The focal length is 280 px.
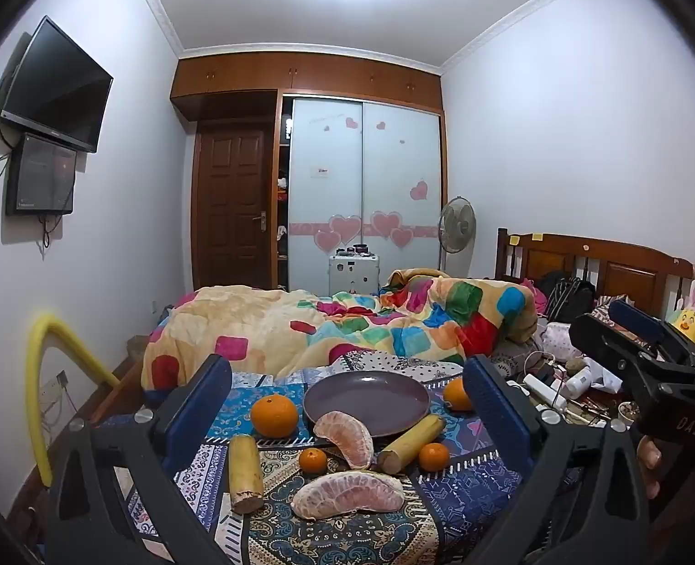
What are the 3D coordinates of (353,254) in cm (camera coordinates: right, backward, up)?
(4.5, -205.5, 20.4)

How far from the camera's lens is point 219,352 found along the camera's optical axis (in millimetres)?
667

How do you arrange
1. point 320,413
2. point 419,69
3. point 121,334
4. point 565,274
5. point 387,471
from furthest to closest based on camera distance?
point 419,69 > point 121,334 > point 565,274 > point 320,413 > point 387,471

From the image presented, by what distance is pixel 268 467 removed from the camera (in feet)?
0.902

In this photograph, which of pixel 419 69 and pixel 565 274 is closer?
pixel 565 274

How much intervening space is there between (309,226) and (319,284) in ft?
1.563

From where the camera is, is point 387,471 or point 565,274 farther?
point 565,274

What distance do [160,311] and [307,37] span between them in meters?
2.641

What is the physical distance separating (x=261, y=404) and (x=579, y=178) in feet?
5.469

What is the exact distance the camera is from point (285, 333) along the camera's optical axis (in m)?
0.765

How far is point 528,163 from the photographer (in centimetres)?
139.1

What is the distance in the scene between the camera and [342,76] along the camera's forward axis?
1980 millimetres

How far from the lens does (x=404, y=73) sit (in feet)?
6.820

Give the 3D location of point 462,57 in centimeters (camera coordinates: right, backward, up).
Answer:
(102.3, -172.7, 198.5)

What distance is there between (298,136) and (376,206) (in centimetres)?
88.4

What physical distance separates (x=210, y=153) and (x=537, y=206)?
2.902m

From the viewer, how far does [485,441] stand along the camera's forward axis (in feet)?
0.988

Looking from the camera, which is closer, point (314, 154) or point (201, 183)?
point (314, 154)

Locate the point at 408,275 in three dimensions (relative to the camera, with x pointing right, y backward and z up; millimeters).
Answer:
(291, -1332, 35)

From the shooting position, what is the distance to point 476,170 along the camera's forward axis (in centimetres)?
193.4

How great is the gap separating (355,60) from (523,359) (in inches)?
102.53

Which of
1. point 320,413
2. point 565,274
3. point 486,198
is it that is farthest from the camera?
point 486,198

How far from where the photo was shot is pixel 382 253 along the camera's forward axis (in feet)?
7.755
